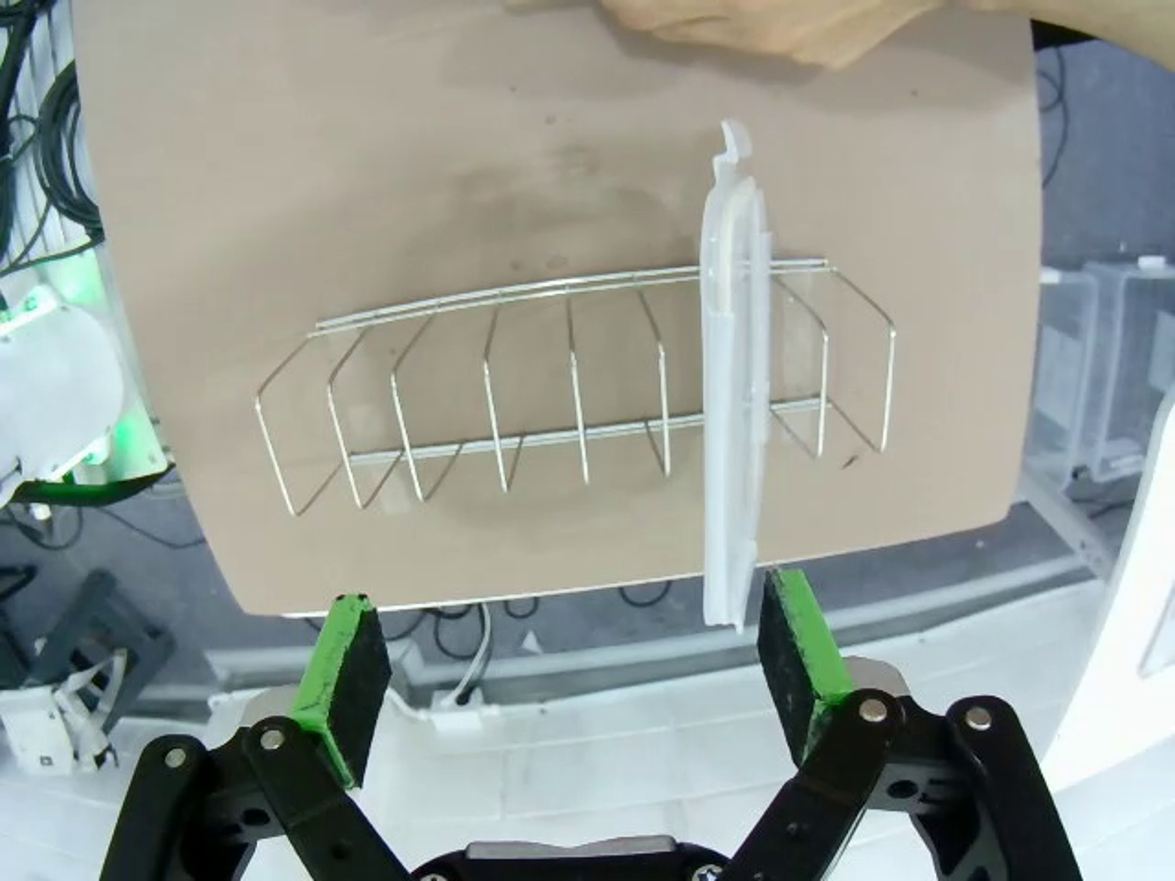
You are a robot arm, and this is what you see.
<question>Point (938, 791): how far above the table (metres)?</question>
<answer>Its height is 0.312 m.</answer>
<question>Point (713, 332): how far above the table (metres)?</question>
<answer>Its height is 0.162 m.</answer>
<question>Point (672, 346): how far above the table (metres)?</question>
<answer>It's 0.000 m up.</answer>
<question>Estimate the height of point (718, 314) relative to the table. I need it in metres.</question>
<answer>It's 0.161 m up.</answer>
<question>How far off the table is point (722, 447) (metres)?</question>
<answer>Its height is 0.167 m.</answer>
